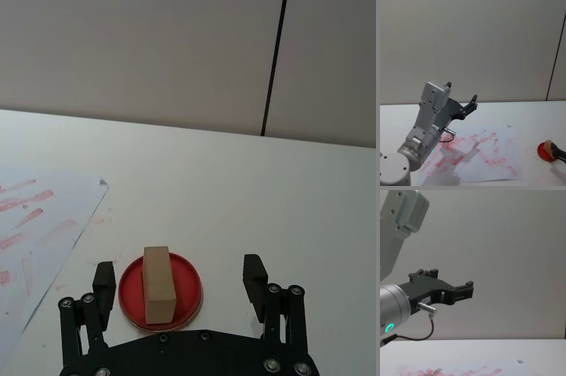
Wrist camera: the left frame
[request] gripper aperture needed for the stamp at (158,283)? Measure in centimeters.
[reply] about 2.3 cm
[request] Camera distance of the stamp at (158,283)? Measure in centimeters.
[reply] about 21.4 cm
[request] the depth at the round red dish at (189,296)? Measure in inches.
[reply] about 9.6 in
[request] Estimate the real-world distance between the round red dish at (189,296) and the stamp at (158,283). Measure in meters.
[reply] about 0.042 m
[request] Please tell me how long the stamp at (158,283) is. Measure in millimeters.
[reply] about 55 mm
